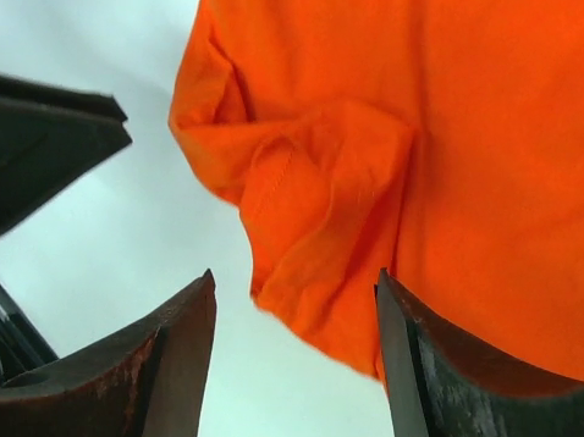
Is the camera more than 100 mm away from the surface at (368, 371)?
Yes.

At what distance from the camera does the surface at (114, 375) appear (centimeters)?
The camera is 7.8 cm from the surface at (114, 375).

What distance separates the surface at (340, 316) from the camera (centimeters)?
The depth is 24.6 cm.

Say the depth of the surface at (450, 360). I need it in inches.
It's about 3.2 in away.

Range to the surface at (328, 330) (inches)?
Close to 10.0 in.

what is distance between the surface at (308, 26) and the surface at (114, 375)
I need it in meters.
Roughly 0.213 m in a straight line.

